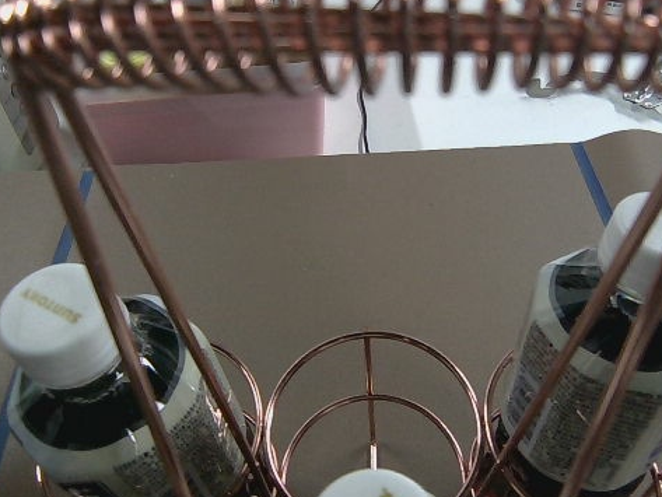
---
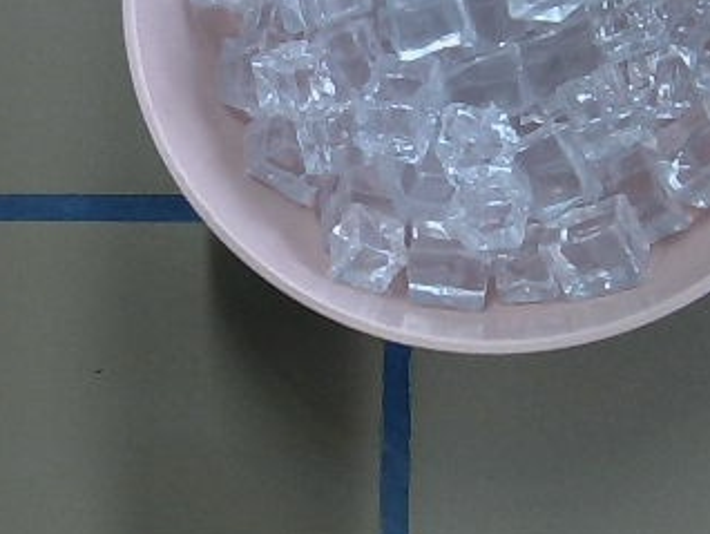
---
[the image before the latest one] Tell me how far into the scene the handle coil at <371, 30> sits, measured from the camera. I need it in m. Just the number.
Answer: 0.075
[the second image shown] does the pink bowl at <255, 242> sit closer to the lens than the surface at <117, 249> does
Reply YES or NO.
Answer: YES
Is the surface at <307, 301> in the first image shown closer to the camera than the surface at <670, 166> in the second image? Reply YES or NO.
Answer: NO
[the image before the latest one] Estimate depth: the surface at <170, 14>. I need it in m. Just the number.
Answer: 0.075
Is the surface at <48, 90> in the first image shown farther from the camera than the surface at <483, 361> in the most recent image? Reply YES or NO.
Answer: NO
